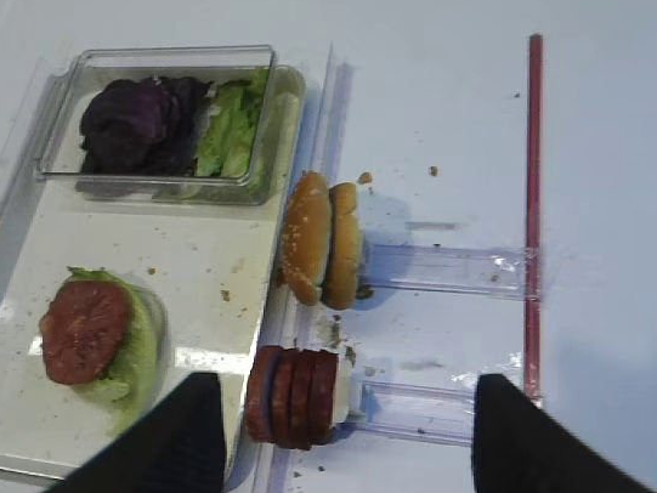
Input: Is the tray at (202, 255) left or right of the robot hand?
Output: Left
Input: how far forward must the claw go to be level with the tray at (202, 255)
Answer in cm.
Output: 35.9 cm
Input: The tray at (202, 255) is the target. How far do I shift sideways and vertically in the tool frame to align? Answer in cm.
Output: 12.0 cm left, then 10.7 cm down
